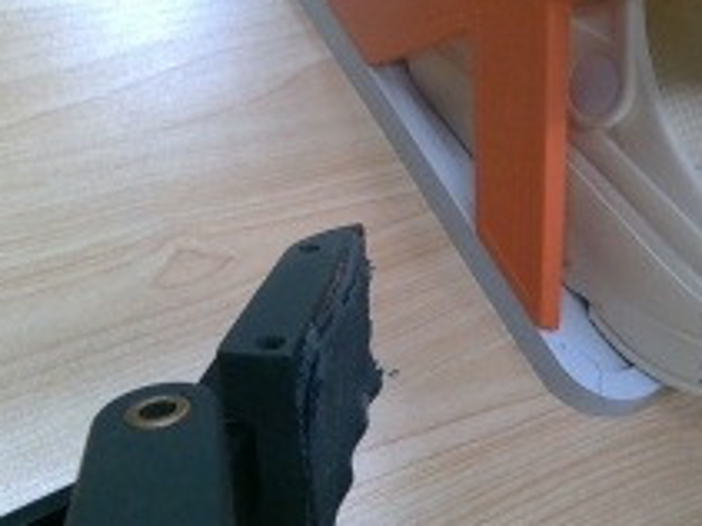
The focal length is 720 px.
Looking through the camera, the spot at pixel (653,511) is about 7.5 inches away.
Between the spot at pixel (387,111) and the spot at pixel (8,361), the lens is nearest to the spot at pixel (8,361).
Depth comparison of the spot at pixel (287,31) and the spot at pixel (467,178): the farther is the spot at pixel (287,31).
